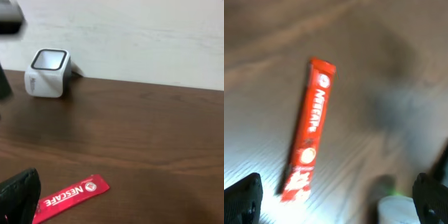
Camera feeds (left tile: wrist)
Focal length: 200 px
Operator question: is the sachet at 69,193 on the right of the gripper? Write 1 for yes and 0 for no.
0
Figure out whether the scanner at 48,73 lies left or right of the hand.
I'd say left.
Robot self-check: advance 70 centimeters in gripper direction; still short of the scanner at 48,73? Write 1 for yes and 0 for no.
0
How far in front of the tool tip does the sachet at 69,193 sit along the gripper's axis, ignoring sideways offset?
That'd be 12.3 centimeters.
